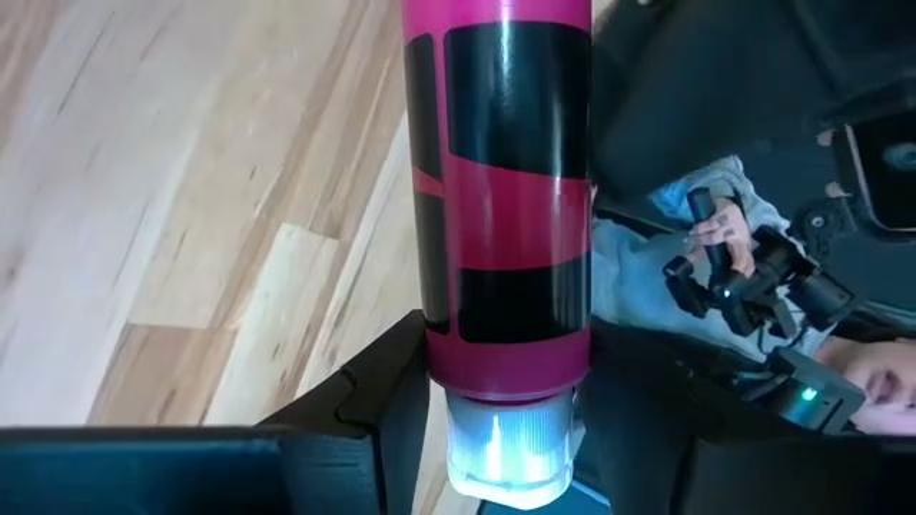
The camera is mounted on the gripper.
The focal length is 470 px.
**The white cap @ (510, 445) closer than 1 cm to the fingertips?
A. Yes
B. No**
B

